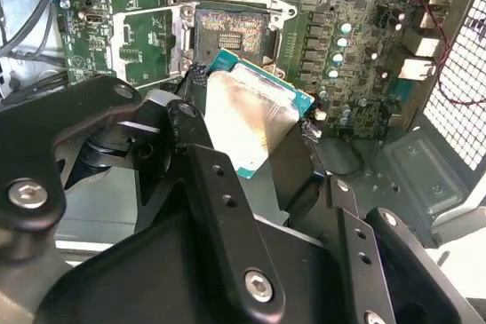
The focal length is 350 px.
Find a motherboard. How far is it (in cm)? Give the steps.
Pixel: (309, 1)
Endpoints: (59, 30), (422, 30)
Size in the image = 422 - 59 = 363 px
Actual size ≈ 29.1 cm
Depth = focal length * actual size / size in the image = 350 * 29.1 / 363 = 28.1 cm
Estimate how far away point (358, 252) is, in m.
0.08
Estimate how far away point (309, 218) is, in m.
0.11
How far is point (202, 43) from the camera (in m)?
0.29
